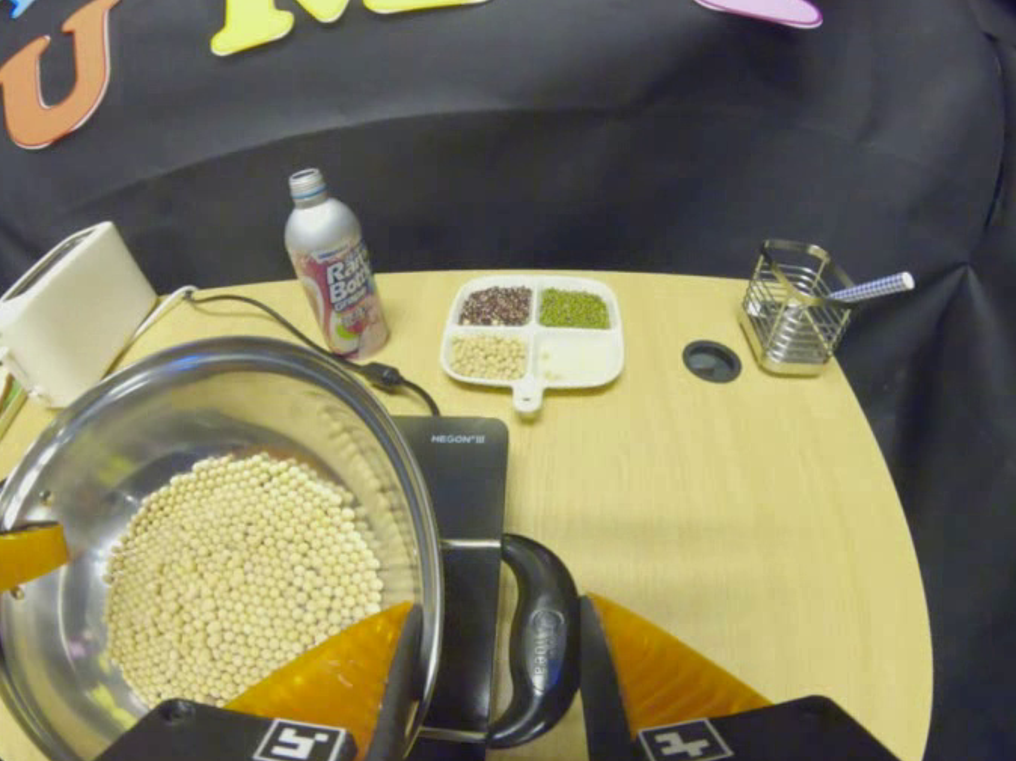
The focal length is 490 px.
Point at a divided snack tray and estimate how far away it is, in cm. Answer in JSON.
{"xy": [576, 356], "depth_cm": 40.5}
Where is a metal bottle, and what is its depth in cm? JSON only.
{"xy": [321, 228], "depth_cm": 34.0}
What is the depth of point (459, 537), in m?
0.25
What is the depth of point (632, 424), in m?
0.36
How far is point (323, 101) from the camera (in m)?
0.44
